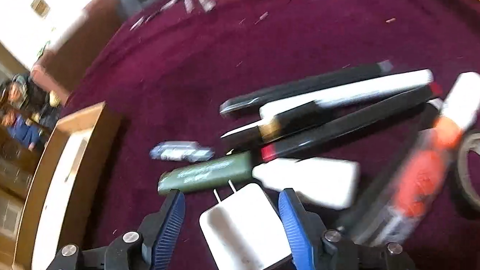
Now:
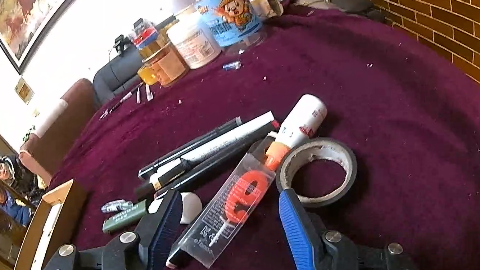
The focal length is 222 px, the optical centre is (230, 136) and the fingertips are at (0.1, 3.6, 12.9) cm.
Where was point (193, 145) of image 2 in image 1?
[321, 82]
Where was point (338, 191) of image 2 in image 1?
out of view
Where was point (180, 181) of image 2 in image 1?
[311, 137]
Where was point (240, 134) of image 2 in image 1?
[389, 89]
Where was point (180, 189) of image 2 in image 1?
[309, 148]
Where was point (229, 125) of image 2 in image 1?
[370, 71]
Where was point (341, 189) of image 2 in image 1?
out of view
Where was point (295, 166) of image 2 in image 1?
[462, 154]
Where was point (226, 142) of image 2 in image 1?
[371, 93]
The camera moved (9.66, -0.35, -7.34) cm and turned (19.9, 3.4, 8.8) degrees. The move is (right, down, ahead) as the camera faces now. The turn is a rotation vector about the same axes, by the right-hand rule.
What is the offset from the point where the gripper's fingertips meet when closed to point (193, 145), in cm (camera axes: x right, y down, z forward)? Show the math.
Same point in image 1: (321, 82)
Lens distortion: small
With the camera's turn undone = (321, 82) rotated by (-19.9, -3.4, -8.8) degrees = (300, 149)
Parallax in x = 300 − 193 = 107 px
Pixels from centre = 300 − 230 = 70 px
Depth = (focal length × move right − pixels from centre × move ahead) / parallax = (222 × 9.66 − 70 × (-7.34)) / 107 = (2144.52 − (-513.8)) / 107 = 2658.32 / 107 = 24.8 cm
Right of the camera = (x − centre x) × depth / focal length = (193 − 230) × 24.8 / 222 = -4.1 cm
Down from the camera = (y − centre y) × depth / focal length = (145 − 136) × 24.8 / 222 = 1.0 cm
From the fingertips = (right, down, depth) − fingertips = (-4.1, 1.0, 24.8) − (0.1, 3.6, 12.9) = (-4.2, -2.6, 11.9) cm
Between the fingers? no
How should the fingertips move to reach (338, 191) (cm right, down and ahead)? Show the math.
Same point in image 1: out of view, so can't triangulate
Depth by eye ≈ 12.3 cm
Right of the camera ≈ 6.7 cm
Down from the camera ≈ 3.4 cm
From the fingertips = (right, down, depth) − fingertips = (6.7, 3.4, 12.3) − (0.1, 3.6, 12.9) = (6.6, -0.2, -0.6) cm
Between the fingers? no
